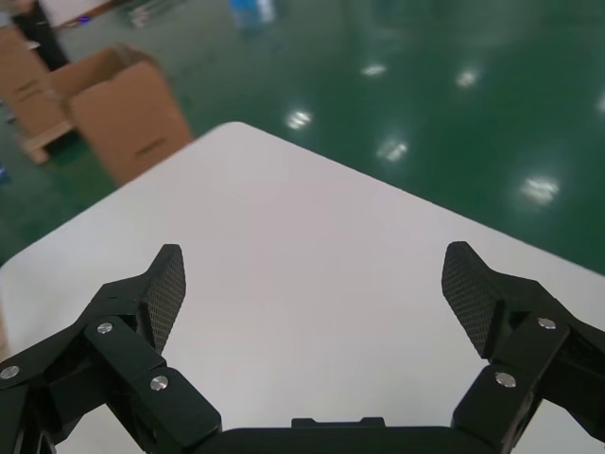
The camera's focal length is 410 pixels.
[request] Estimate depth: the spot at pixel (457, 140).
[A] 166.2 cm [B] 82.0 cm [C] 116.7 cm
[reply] A
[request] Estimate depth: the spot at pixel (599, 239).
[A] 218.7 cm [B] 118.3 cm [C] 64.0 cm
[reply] B
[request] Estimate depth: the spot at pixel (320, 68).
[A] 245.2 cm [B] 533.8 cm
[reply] A
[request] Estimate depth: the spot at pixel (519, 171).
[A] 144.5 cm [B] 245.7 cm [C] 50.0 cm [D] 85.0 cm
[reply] A
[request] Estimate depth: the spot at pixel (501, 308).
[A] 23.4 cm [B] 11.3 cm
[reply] B
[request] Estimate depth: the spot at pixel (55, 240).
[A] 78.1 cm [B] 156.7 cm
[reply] A
